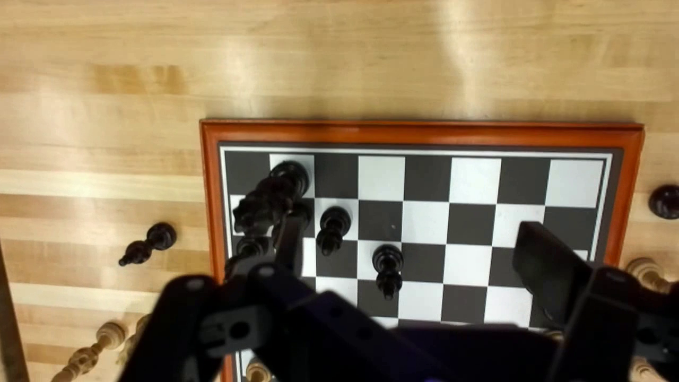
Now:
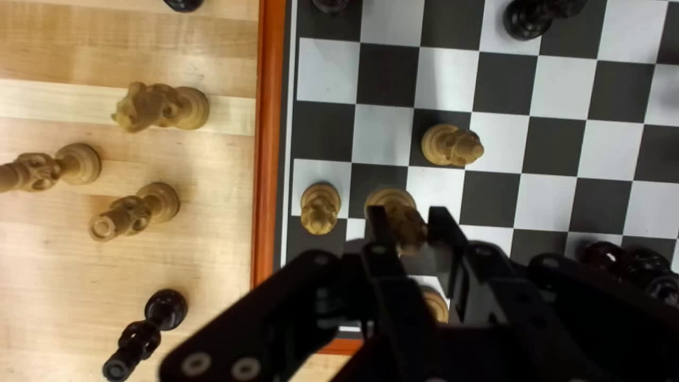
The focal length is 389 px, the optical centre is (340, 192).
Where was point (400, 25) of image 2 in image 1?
[303, 265]
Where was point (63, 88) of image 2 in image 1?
[98, 291]
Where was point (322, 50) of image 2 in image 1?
hidden
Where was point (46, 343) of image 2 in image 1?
out of view
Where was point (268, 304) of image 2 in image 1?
on the gripper
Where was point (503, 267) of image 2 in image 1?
on the gripper
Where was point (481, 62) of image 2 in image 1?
[362, 286]
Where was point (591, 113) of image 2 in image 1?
[445, 318]
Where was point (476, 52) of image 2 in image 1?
[357, 280]
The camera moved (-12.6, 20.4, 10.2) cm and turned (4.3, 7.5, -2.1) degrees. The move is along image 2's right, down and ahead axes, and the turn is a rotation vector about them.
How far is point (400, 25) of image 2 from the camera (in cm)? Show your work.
Same point in image 1: (303, 265)
Lens distortion: small
Without the rotation = (303, 265) rotated by (-4.3, -7.5, 2.1) degrees = (246, 295)
Disparity in y = 295 - 25 = 270 px
Pixels from centre = 295 - 192 = 103 px
Depth = (focal length × move down - pixels from centre × move ahead) / disparity = (389 × 20.4 - 103 × 10.2) / 270 = (7935.6 - 1050.6) / 270 = 6885 / 270 = 25.5 cm
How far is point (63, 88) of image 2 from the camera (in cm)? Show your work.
Same point in image 1: (98, 291)
Lens distortion: small
Without the rotation = (98, 291) rotated by (-4.3, -7.5, 2.1) degrees = (9, 323)
Disparity in y = 323 - 88 = 235 px
Pixels from centre = 323 - 192 = 131 px
Depth = (focal length × move down - pixels from centre × move ahead) / disparity = (389 × 20.4 - 131 × 10.2) / 235 = (7935.6 - 1336.2) / 235 = 6599.4 / 235 = 28.1 cm
